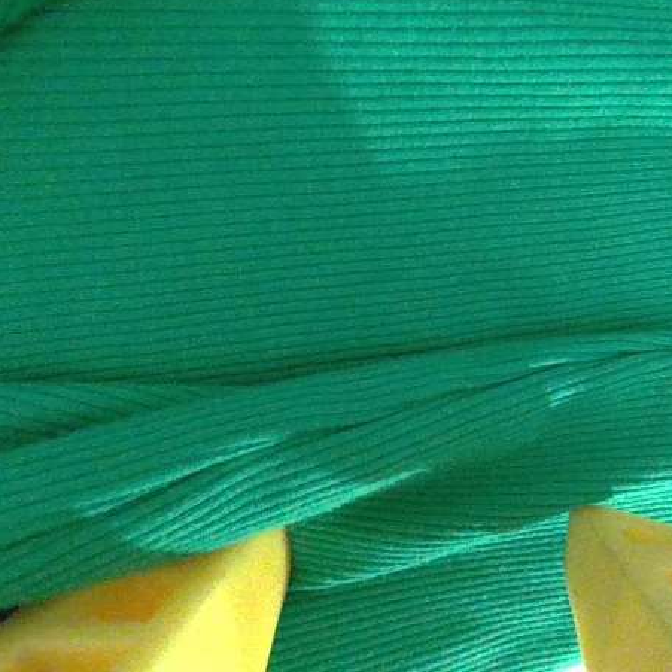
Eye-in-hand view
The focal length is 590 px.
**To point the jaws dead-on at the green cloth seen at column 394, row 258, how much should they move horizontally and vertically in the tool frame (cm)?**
left 0.4 / up 4.4

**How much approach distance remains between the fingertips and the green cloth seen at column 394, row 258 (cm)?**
0.9

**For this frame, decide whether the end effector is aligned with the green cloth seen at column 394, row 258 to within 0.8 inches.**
No

